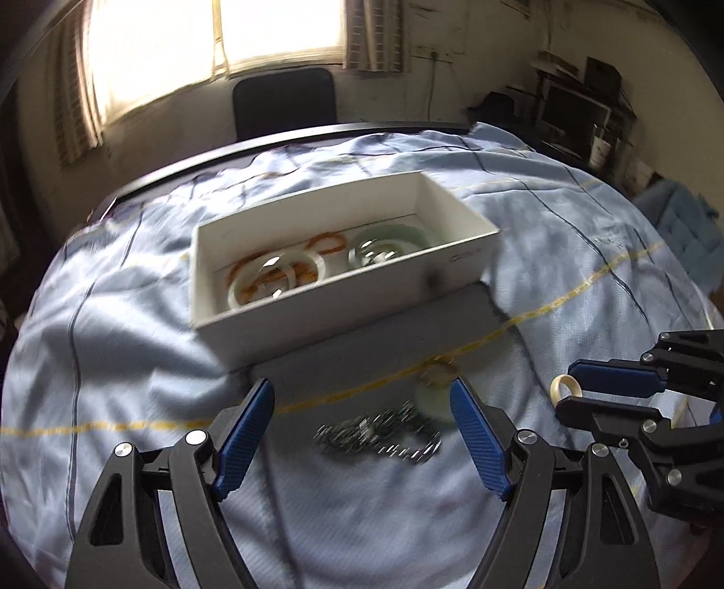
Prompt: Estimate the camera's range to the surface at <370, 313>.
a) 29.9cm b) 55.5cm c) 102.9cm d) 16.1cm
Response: d

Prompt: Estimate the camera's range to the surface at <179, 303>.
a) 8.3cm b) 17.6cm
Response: b

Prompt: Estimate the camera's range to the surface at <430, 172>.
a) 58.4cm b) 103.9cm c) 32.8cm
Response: c

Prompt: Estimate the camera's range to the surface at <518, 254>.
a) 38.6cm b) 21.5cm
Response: b

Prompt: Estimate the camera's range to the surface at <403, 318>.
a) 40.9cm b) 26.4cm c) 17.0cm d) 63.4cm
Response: c

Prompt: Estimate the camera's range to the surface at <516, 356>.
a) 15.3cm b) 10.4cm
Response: a

